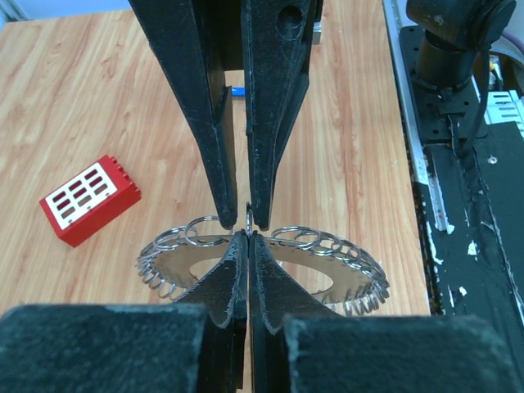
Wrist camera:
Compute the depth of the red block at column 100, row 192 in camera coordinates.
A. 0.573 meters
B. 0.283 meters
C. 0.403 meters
C.
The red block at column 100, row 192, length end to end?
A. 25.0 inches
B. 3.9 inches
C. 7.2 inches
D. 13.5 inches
B.
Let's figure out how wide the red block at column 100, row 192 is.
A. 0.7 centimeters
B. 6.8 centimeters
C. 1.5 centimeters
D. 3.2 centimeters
B.
